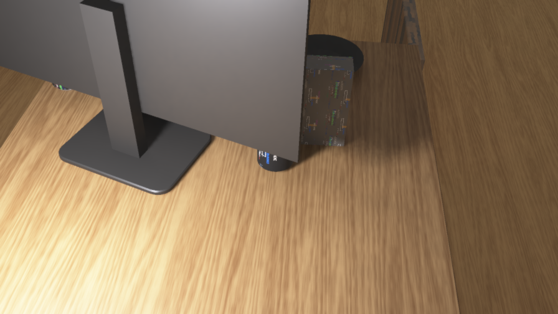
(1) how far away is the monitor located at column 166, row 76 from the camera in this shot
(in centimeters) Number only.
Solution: 85.6
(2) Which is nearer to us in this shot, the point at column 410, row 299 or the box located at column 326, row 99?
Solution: point at column 410, row 299
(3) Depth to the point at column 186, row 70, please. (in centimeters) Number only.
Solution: 83.0
